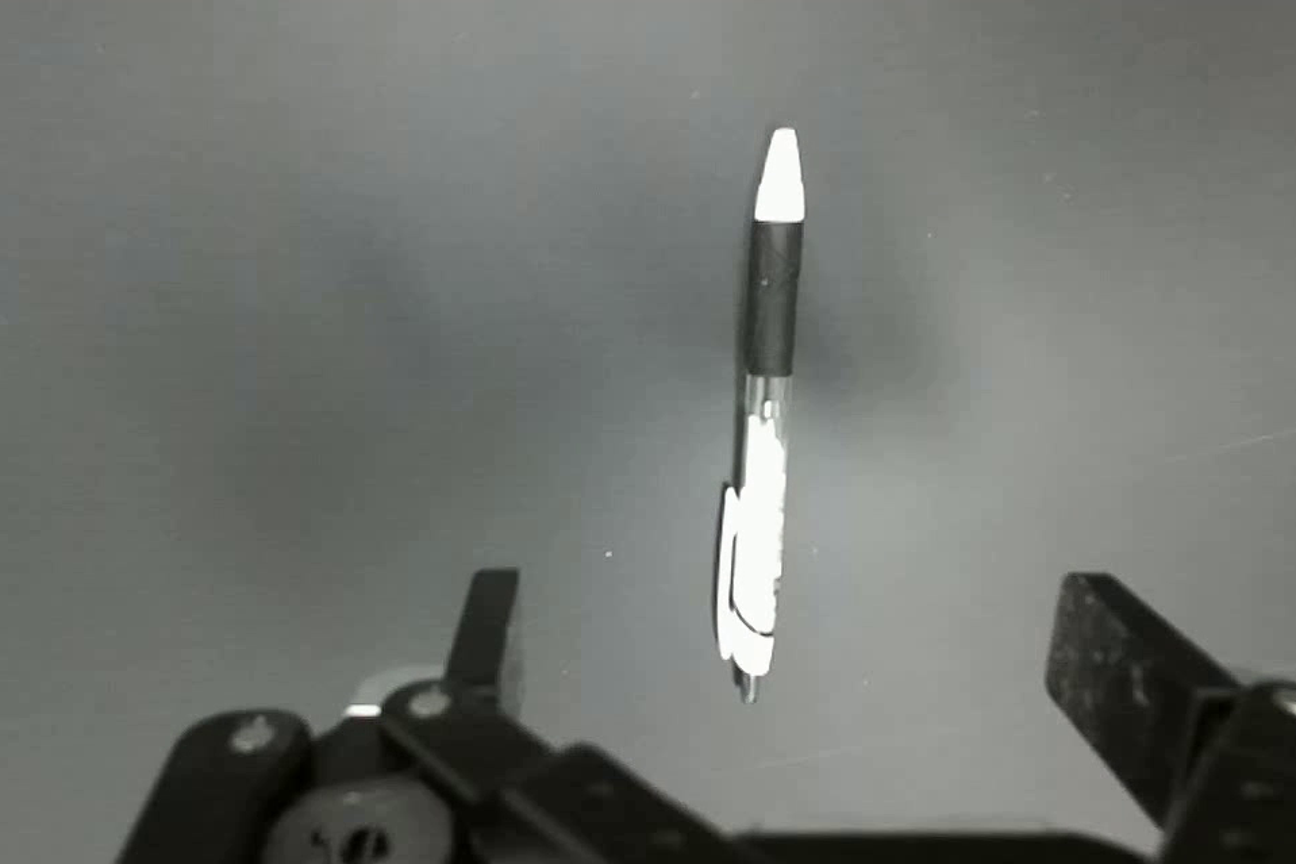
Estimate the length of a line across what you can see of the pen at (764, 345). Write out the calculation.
Physical span ≈ 14.0 cm
Edges: (740, 692), (780, 128)
Span in pixels = √((780 - 740)² + (692 - 128)²) = 565 px
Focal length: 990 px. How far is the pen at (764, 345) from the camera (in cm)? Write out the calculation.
Depth = focal length × physical span / span in pixels = 990 × 14.0 / 565 = 24.5 cm
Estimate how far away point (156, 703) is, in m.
0.265
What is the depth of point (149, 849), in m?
0.089
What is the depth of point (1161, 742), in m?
0.130
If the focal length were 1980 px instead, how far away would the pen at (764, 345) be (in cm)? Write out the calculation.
Depth = focal length × physical span / span in pixels = 1980 × 14.0 / 565 = 49.1 cm
